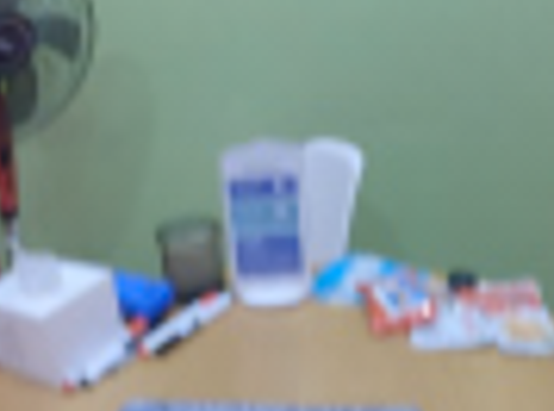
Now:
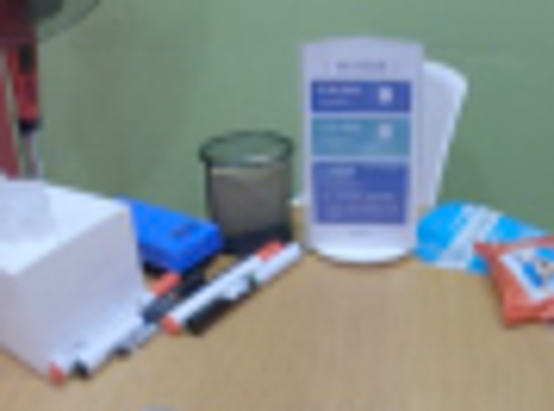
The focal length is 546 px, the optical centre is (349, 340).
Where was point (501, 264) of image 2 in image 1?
[371, 296]
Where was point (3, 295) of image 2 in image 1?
[30, 335]
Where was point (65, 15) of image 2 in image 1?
[36, 119]
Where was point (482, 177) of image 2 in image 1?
[396, 234]
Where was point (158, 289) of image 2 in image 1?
[133, 330]
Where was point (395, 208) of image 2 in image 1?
[293, 264]
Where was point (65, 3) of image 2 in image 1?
[36, 109]
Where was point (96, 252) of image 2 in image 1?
[92, 304]
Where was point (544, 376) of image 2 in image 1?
[398, 365]
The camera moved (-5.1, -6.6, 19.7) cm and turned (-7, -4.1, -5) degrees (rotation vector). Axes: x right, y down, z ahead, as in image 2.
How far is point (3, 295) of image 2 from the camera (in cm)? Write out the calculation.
Match in image 1: (30, 335)
Lens distortion: too large to triangulate
Depth ≈ 33.6 cm
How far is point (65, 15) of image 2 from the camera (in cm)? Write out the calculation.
Match in image 1: (36, 119)
Lens distortion: too large to triangulate
Depth ≈ 73.3 cm
